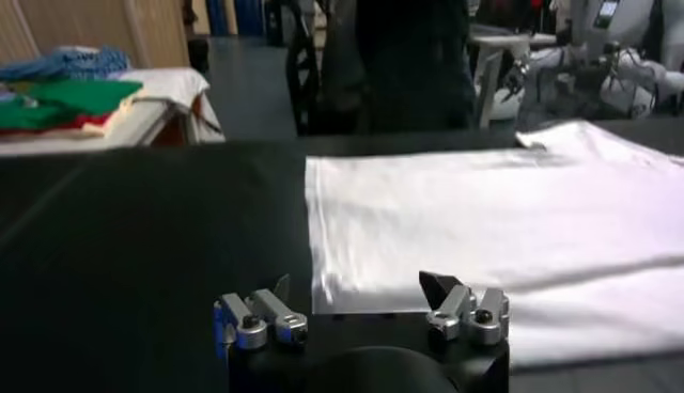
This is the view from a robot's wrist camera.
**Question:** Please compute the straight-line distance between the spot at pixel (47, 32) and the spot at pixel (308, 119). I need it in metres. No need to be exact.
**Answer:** ~1.35 m

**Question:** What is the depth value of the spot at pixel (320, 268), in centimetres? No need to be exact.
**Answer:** Roughly 33 cm.

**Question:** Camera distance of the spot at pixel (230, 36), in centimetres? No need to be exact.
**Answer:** 593 cm, roughly.

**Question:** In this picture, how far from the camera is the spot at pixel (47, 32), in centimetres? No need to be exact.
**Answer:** Around 171 cm.

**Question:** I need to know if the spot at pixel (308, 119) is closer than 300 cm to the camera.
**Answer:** yes

